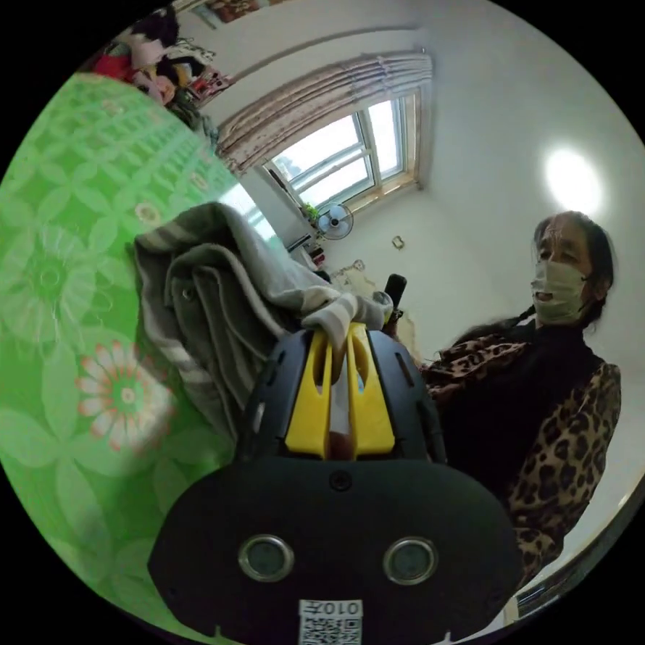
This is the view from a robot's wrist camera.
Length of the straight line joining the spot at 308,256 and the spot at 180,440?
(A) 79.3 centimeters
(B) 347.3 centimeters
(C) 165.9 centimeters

(B)

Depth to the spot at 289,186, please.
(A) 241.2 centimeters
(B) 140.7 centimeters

(A)

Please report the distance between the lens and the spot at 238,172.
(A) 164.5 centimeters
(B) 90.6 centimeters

(A)

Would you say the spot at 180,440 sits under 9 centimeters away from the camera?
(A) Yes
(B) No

(B)

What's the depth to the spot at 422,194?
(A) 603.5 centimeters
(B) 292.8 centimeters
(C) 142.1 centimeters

(B)

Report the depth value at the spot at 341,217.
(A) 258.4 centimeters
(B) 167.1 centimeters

(A)

